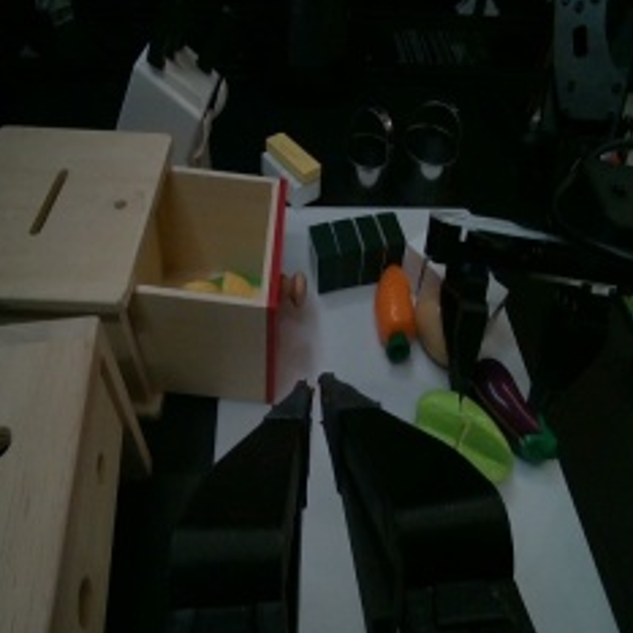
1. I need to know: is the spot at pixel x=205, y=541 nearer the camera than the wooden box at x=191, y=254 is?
Yep.
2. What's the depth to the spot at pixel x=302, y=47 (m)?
About 0.638 m from the camera.
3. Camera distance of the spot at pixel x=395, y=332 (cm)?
That's 37.0 cm.
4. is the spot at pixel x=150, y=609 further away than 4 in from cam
Yep.
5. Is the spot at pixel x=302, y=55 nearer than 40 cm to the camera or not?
Nope.
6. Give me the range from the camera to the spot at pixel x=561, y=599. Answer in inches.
The camera is 11.3 in from the spot at pixel x=561, y=599.
